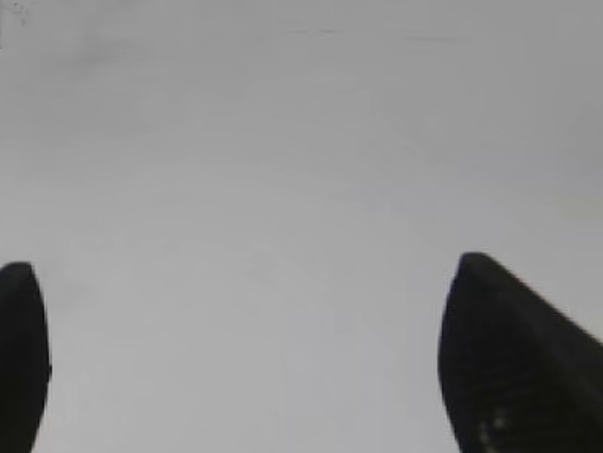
The camera's distance to the spot at <337, 210> comes out to 37.7 cm.
The camera's distance to the spot at <303, 322> comes out to 34.1 cm.
The camera's distance to the spot at <41, 324> comes out to 11.7 cm.
The camera's distance to the spot at <565, 311> comes out to 35.6 cm.
